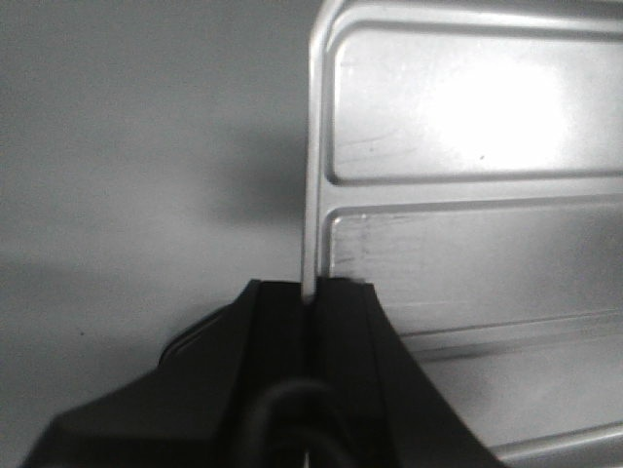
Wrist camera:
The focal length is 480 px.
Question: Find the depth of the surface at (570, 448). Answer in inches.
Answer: 7.0 inches

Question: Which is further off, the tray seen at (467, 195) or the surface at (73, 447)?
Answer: the tray seen at (467, 195)

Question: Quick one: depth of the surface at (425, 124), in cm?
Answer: 13.5 centimetres

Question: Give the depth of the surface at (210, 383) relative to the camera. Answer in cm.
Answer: 7.2 centimetres

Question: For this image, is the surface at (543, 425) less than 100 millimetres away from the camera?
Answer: nope

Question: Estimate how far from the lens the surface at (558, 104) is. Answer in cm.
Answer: 14.3 centimetres

